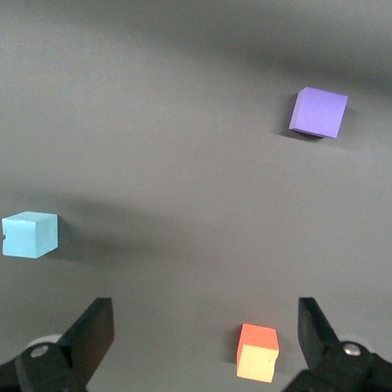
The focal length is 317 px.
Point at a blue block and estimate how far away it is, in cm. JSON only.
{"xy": [30, 234], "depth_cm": 50.7}
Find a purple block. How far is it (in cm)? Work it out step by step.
Pixel: (318, 112)
Edge pixels: (313, 134), (323, 91)
Span in pixels = √((323 − 313)² + (134 − 91)²) = 44 px
Real span ≈ 6.2 cm
Depth = focal length × real span / span in pixels = 317 × 6.2 / 44 = 44.7 cm
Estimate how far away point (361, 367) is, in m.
0.10
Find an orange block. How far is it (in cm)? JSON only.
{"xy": [257, 352], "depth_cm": 52.2}
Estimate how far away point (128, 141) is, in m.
0.53
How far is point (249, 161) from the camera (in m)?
0.53
